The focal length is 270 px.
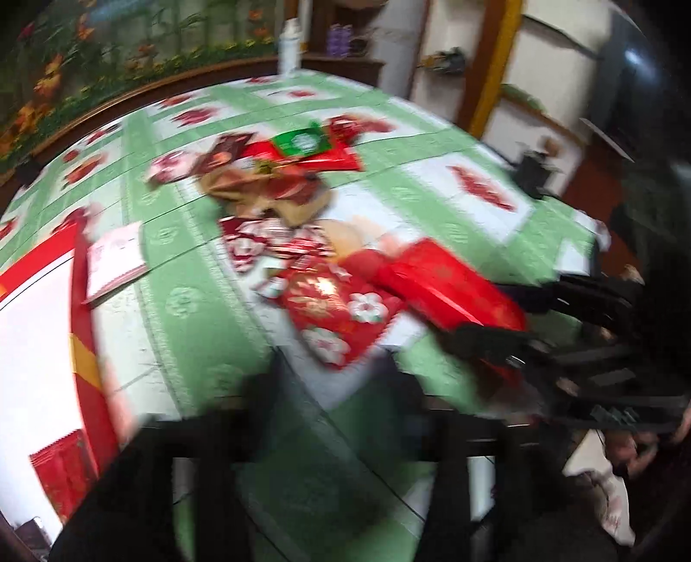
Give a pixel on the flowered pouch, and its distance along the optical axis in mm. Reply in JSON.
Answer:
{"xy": [341, 312], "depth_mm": 123}

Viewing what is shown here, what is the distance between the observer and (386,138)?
1.004 feet

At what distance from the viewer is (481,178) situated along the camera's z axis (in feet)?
0.92

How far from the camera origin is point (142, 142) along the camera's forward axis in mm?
277

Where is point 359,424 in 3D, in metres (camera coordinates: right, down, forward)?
(0.013, 0.068, 0.115)

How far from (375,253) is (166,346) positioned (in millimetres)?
145

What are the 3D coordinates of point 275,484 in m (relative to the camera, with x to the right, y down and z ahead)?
(-0.026, 0.091, 0.093)

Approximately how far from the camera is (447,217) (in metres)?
0.22

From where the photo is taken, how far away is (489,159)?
330 millimetres

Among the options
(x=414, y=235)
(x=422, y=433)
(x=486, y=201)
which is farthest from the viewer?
(x=486, y=201)

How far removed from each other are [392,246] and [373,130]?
8.87 inches

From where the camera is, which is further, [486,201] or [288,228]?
[486,201]

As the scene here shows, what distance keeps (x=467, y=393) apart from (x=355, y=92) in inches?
22.01

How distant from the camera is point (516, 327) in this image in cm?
12.4

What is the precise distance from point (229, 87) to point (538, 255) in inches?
25.65

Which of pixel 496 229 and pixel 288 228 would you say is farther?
pixel 496 229

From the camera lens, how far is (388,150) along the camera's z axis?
0.928 feet

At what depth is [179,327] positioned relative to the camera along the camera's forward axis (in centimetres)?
13.3
